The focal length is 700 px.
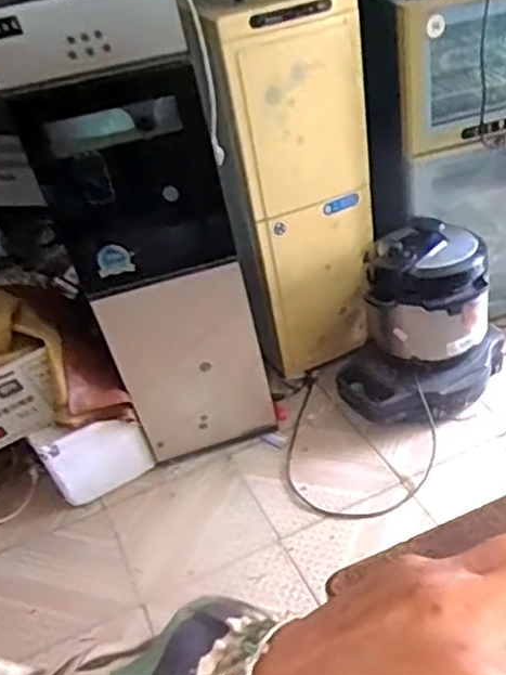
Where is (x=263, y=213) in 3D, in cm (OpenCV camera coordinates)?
(3.1, -25.2, 157.5)

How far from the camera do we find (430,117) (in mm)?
1562

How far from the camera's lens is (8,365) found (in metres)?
1.439

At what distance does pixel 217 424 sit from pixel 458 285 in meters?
0.618

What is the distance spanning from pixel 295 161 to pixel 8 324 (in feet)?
2.166

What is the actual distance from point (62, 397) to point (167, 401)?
214mm

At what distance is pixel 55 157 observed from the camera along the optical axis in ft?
4.280

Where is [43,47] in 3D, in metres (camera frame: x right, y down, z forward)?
(-0.293, -0.406, 1.164)

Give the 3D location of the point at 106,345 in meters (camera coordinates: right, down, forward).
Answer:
(-0.283, 0.026, 1.457)

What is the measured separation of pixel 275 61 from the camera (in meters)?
1.432

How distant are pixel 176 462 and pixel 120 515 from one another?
17.2cm

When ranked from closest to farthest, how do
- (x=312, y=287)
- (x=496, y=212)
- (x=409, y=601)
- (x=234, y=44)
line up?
(x=409, y=601)
(x=234, y=44)
(x=312, y=287)
(x=496, y=212)

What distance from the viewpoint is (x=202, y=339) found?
150.9 centimetres

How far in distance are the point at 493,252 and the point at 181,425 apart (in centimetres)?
104.3

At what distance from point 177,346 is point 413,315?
19.96 inches

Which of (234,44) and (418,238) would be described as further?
(418,238)

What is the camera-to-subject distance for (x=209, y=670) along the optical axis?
228 mm

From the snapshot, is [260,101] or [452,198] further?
[452,198]

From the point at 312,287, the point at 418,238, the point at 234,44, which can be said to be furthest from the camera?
the point at 312,287

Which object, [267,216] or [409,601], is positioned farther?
[267,216]

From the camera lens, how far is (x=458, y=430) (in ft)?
5.170

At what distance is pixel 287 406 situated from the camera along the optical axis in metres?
1.775

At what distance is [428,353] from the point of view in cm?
158.7
